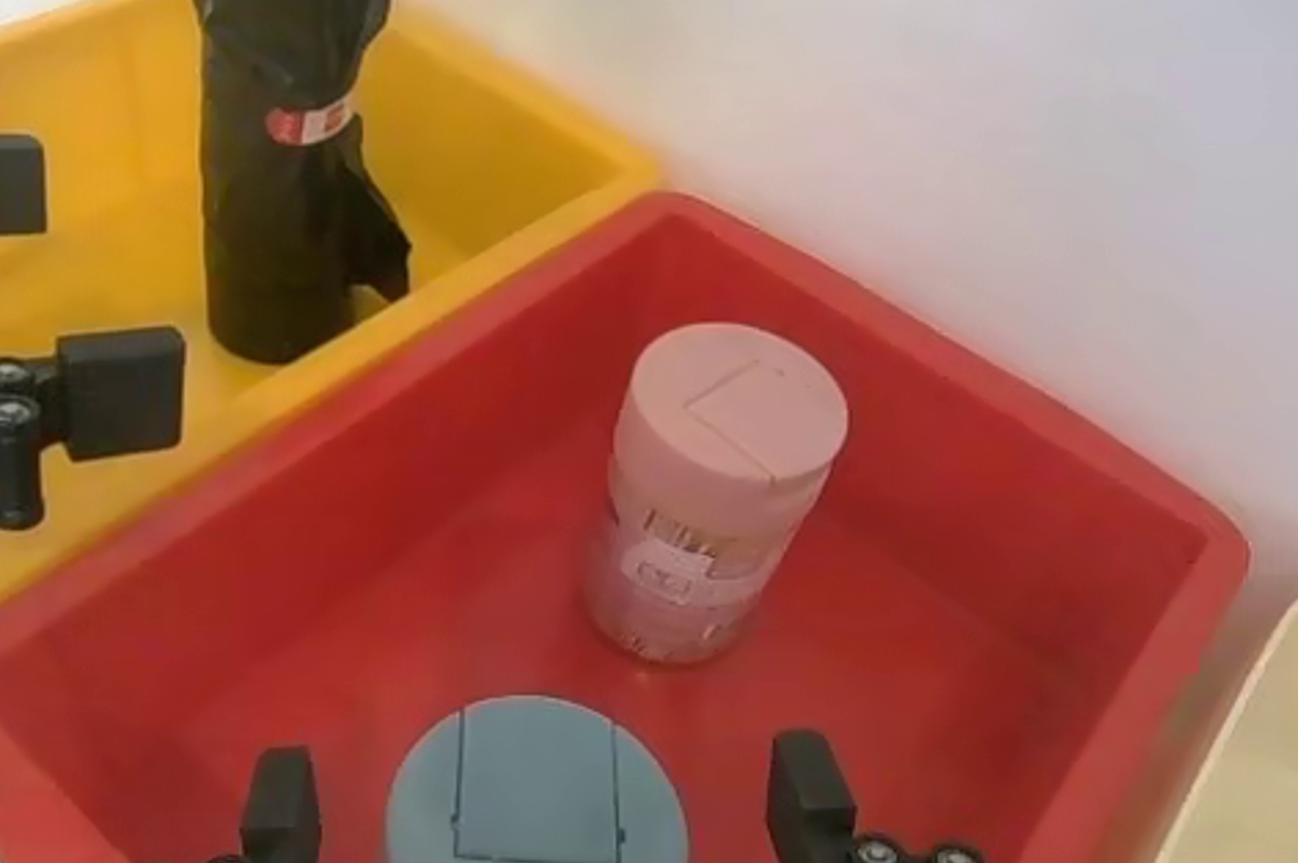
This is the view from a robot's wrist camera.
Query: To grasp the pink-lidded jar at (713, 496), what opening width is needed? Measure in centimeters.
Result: 5 cm
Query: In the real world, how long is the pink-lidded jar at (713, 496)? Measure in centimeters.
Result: 9 cm
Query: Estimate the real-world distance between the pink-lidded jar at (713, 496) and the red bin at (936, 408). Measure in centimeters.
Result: 9 cm
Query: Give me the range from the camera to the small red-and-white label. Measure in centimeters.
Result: 27 cm
